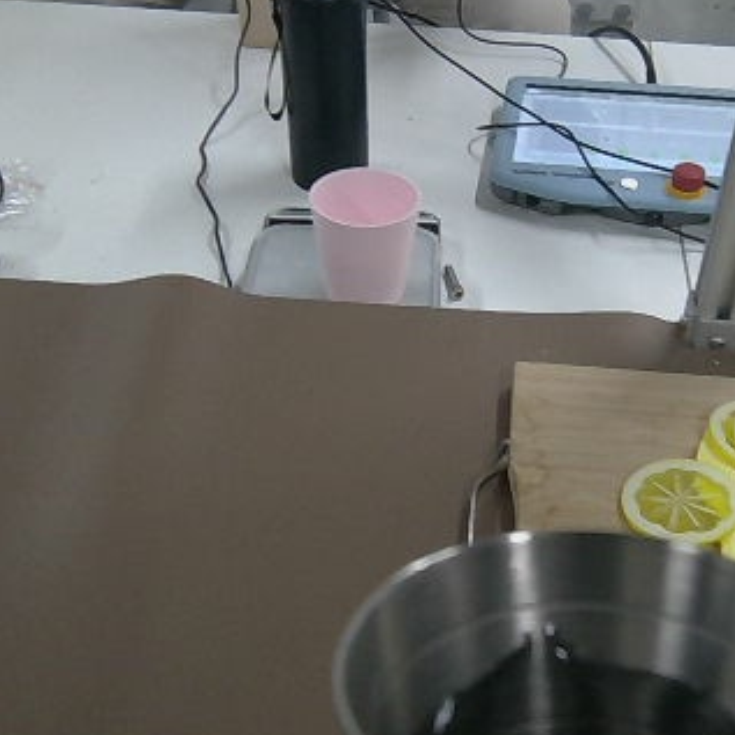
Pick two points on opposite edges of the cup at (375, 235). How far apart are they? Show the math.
Real span: about 6.6 cm
Endpoints: (316, 235), (413, 235)
Apparent span = 413 - 316 = 97 px
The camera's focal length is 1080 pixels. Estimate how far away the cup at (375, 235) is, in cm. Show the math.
Depth = focal length * real span / apparent span = 1080 * 6.6 / 97 = 73.5 cm
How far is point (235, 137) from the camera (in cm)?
104.1
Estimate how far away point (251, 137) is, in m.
1.043
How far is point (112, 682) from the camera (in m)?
0.462
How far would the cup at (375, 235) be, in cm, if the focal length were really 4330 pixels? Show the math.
Depth = focal length * real span / apparent span = 4330 * 6.6 / 97 = 294.6 cm
